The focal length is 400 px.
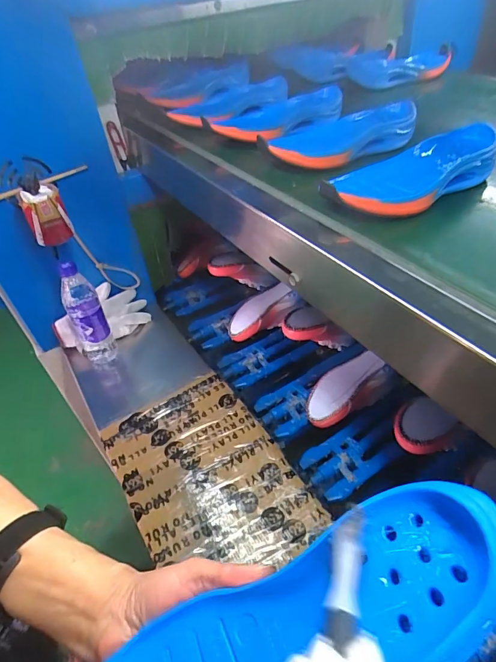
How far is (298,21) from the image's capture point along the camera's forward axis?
86.8cm

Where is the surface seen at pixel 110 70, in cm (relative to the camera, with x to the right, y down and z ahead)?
(-23.5, -44.5, 68.1)

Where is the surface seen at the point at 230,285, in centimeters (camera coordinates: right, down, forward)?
(-4.6, -11.9, 103.5)

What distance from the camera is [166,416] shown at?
2.371ft

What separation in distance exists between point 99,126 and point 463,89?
2.203 ft

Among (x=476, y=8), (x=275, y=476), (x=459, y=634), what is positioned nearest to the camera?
(x=459, y=634)

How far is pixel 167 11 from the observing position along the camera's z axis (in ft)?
2.277

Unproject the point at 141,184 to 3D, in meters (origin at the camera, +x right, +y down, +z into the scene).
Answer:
(-0.212, -0.291, 0.795)

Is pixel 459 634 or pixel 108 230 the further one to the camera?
pixel 108 230

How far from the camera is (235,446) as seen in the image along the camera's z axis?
2.208 ft

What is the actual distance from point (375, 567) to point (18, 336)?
281.8cm

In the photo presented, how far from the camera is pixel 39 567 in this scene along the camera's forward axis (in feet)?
0.930

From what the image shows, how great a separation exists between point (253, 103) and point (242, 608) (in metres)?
0.764

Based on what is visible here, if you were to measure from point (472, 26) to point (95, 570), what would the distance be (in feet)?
4.398

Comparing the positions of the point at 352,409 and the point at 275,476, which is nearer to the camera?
the point at 275,476

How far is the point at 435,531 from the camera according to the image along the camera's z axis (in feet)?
0.722

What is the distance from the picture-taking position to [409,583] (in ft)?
0.695

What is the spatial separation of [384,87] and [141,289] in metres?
0.658

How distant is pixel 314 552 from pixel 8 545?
22.1 centimetres

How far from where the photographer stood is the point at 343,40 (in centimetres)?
96.0

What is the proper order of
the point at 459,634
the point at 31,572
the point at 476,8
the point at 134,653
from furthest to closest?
the point at 476,8 > the point at 31,572 > the point at 134,653 > the point at 459,634

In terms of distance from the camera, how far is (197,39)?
2.431 feet

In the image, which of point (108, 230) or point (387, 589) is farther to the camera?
point (108, 230)
